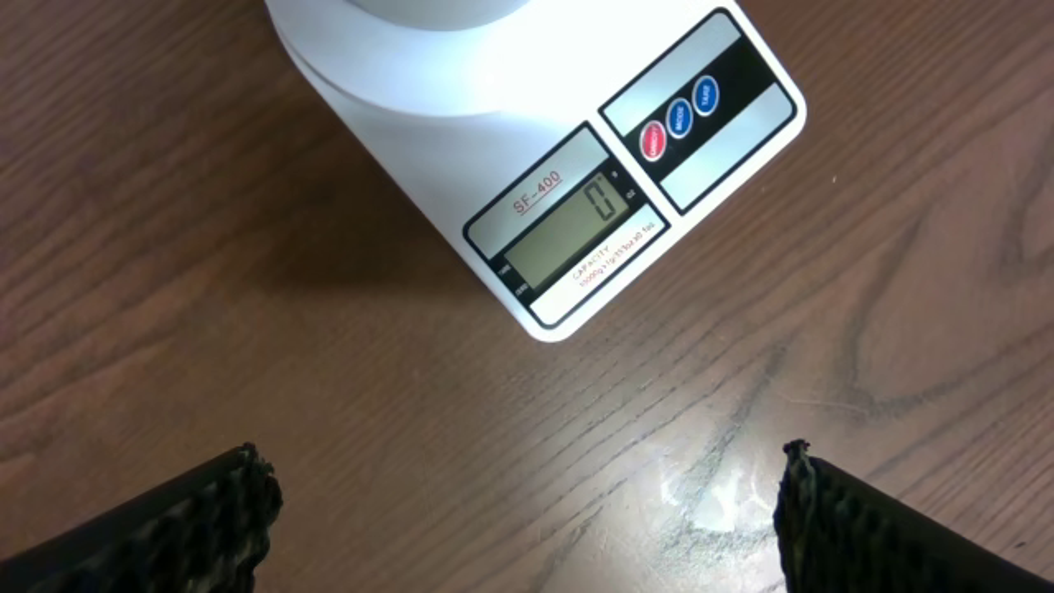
Give me the width of the display seen at [583, 216], please.
0.019 metres.
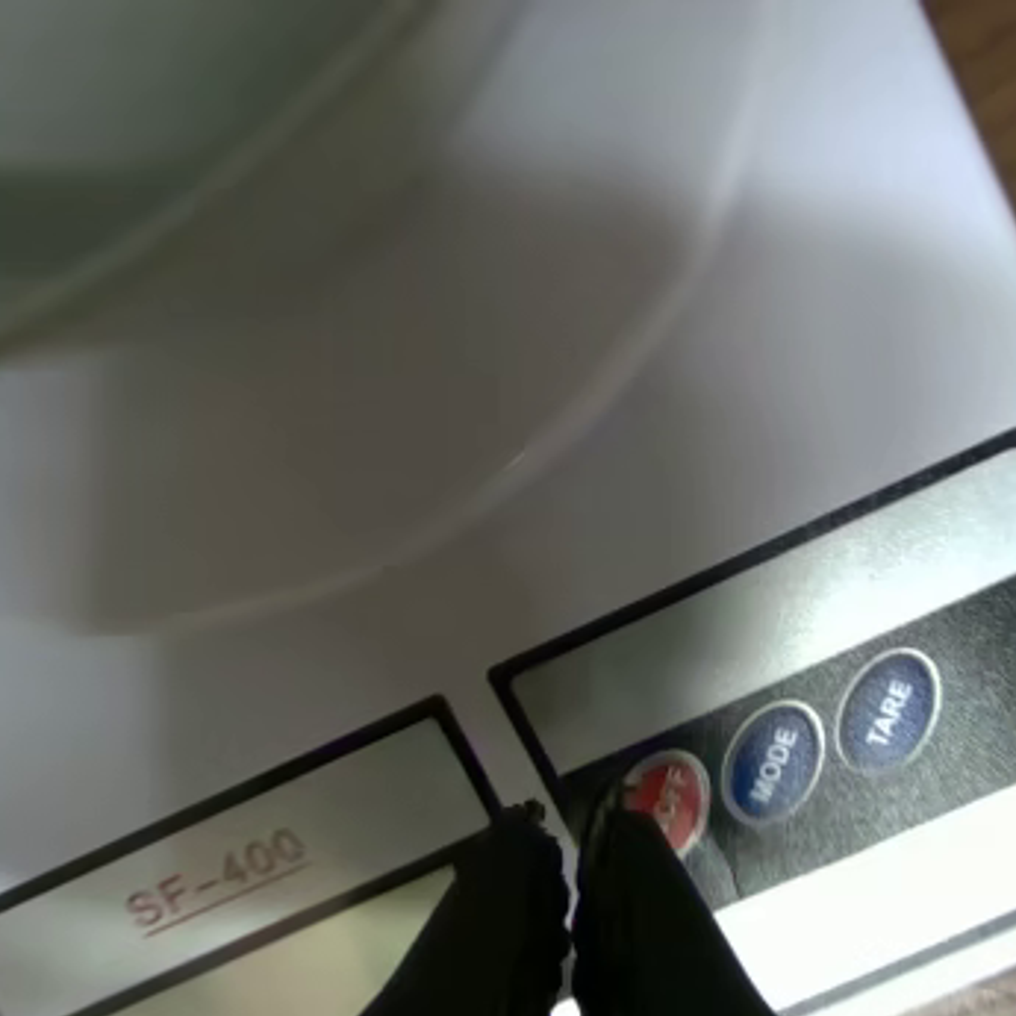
Give me the width of the TARE button seen at [887, 708], please.
0.011 metres.
